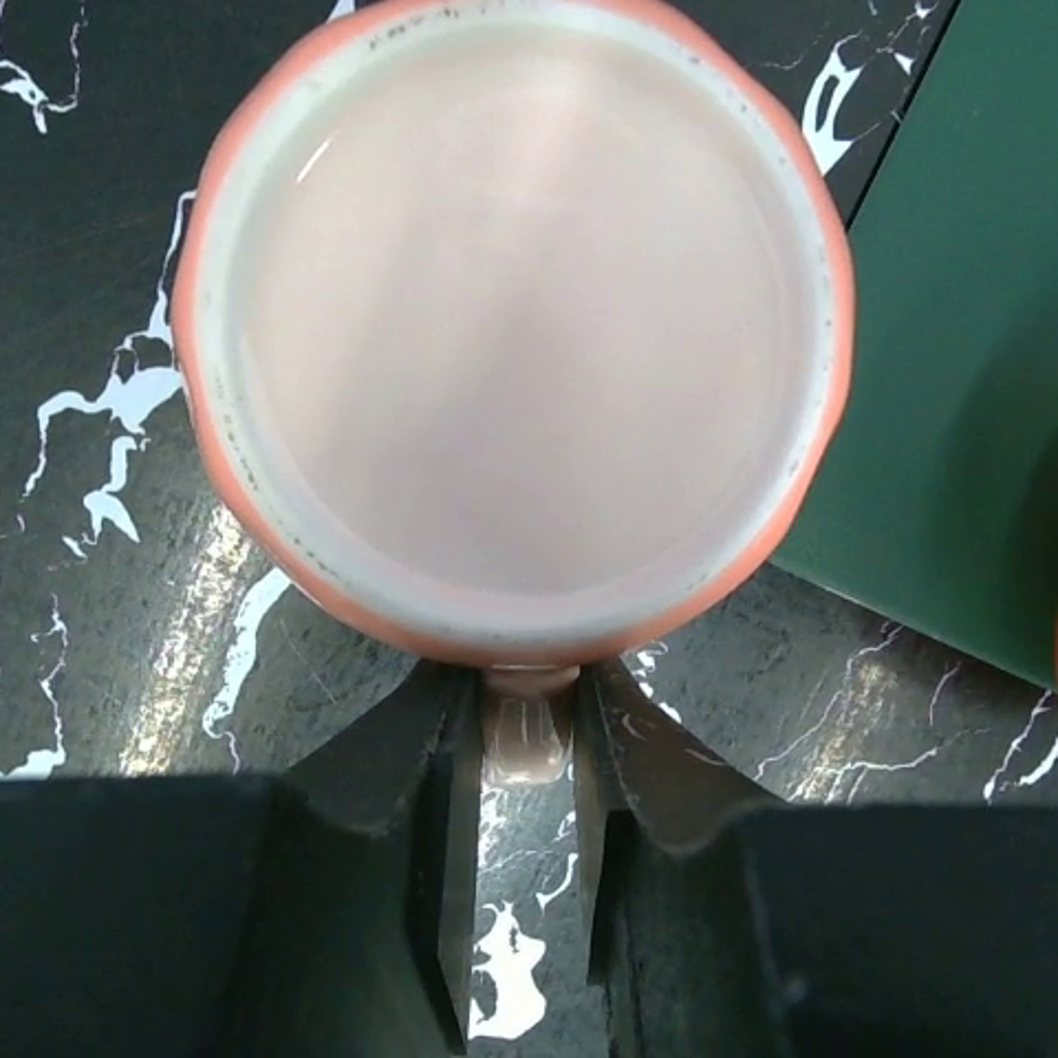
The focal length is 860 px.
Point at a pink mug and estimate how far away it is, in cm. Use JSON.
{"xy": [510, 333], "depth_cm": 10.3}
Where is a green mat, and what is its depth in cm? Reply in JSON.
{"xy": [1050, 287], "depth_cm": 19.4}
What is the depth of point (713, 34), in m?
0.176
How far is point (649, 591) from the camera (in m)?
0.107
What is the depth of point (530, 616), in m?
0.106
